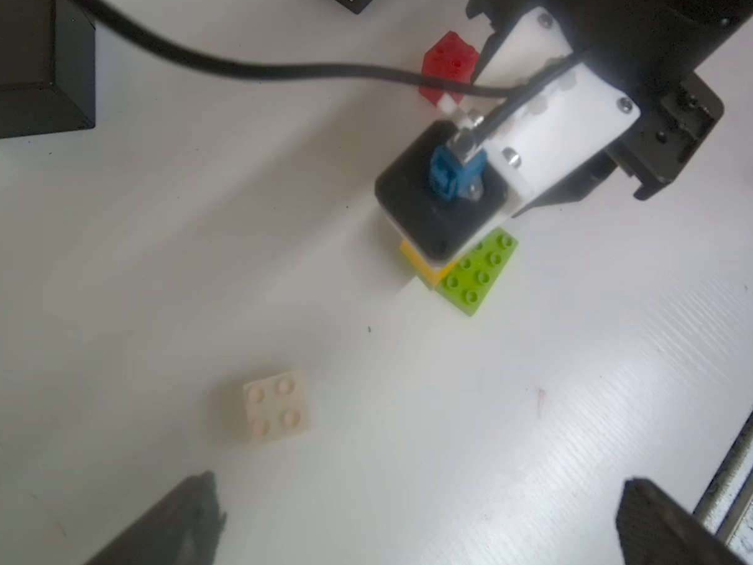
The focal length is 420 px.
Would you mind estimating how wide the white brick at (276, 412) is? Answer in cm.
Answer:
Approximately 3.2 cm
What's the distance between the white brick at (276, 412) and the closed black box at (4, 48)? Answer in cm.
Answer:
Approximately 26.6 cm
